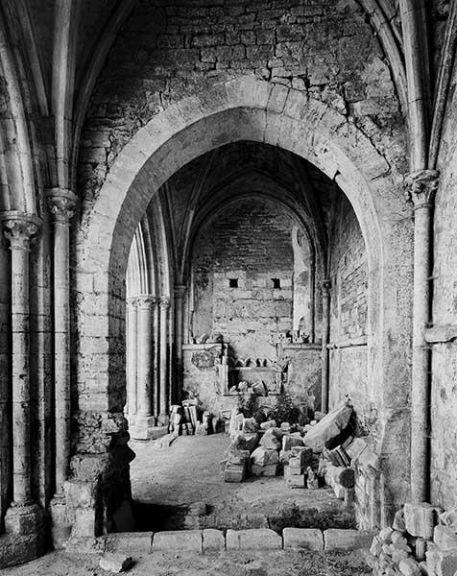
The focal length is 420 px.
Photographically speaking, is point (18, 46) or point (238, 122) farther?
point (238, 122)

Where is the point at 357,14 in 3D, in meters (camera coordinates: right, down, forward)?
(1.33, -2.81, 4.35)

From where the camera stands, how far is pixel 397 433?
4082mm

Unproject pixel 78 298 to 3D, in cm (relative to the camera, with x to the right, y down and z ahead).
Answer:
(-159, 11, 446)

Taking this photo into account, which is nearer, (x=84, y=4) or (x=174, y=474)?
(x=84, y=4)

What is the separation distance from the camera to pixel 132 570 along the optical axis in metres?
3.65

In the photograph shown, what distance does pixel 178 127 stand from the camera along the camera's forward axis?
178 inches

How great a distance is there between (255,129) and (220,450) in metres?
5.99

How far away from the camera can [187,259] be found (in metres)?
10.8

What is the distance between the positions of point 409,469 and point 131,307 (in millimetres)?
7165

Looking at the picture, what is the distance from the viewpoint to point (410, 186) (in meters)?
4.03

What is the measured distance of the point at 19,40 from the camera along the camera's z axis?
12.7ft

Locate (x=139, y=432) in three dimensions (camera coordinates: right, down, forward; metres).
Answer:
(-1.94, 3.16, 9.22)

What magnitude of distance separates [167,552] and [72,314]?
97.9 inches

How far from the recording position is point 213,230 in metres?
11.5

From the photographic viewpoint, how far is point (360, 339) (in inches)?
257

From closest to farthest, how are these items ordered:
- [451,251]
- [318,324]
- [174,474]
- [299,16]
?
[451,251] < [299,16] < [174,474] < [318,324]

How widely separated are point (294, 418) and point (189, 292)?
4.14m

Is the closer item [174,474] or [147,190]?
[147,190]

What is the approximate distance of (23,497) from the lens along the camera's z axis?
403 cm

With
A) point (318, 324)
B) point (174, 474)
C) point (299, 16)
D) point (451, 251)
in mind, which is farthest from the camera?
point (318, 324)

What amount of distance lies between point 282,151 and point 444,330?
6.88 metres

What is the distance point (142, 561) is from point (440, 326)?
3.37m
